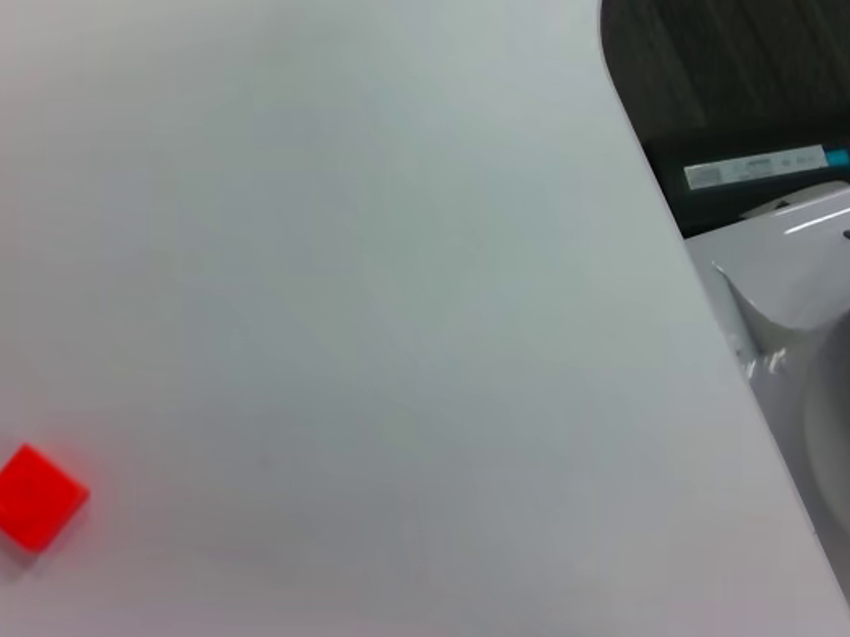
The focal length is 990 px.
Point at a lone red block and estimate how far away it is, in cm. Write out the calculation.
Location: (30, 496)
Opposite edges: (1, 473), (62, 524)
Apparent span = sqrt((62 - 1)**2 + (524 - 473)**2) = 80 px
Actual span ~ 1.6 cm
Distance = focal length * actual span / apparent span = 990 * 1.6 / 80 = 19.8 cm
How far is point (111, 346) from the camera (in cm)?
21.9
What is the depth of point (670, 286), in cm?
22.5
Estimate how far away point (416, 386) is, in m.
0.217
